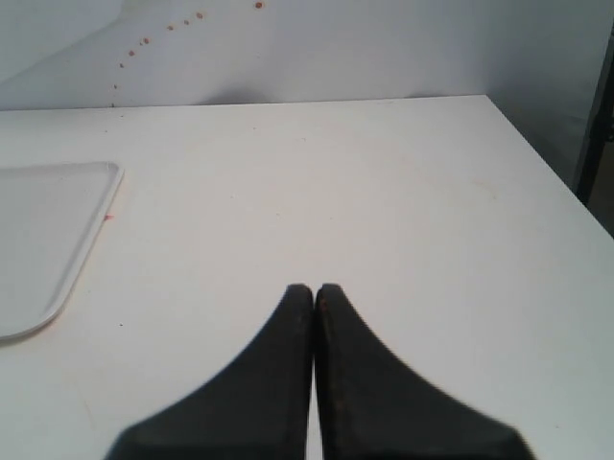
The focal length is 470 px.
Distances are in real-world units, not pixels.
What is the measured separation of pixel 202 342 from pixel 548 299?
0.913 feet

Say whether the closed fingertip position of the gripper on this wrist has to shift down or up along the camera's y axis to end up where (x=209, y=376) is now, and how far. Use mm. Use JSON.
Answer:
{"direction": "down", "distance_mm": 82}

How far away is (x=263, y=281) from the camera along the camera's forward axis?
1.356ft

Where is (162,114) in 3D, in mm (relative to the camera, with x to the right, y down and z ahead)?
(-222, -150, 734)

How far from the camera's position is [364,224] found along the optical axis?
0.480 meters

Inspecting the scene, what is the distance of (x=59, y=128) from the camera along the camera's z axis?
693mm

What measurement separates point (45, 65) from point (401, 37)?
0.540m

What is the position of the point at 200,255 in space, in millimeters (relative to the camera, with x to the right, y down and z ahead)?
(-100, 42, 445)

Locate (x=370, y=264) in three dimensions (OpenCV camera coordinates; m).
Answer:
(0.059, 0.048, 0.429)

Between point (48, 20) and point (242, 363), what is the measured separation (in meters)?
0.760

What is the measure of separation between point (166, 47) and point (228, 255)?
1.385 feet

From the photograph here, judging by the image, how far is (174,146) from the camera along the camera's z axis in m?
0.640

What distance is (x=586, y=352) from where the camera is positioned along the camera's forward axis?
0.344 meters

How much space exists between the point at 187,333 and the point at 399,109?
0.501m

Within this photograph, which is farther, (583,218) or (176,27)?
(176,27)

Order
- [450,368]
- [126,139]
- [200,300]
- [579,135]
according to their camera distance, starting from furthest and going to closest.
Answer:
[579,135], [126,139], [200,300], [450,368]

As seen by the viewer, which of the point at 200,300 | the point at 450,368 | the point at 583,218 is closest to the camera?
the point at 450,368

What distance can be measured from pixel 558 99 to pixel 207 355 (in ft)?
2.225

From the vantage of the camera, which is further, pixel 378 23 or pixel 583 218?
pixel 378 23

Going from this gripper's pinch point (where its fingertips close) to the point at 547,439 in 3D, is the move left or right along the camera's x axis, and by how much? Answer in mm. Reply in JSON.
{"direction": "right", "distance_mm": 145}

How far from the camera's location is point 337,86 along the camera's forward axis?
0.760 meters

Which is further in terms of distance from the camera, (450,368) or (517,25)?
(517,25)

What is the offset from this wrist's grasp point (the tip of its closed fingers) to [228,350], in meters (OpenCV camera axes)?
(-0.059, 0.070, 0.232)

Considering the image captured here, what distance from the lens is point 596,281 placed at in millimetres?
406

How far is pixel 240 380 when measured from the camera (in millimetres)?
72

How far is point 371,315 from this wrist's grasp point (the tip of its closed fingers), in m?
0.266

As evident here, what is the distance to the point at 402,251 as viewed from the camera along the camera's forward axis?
0.443 meters
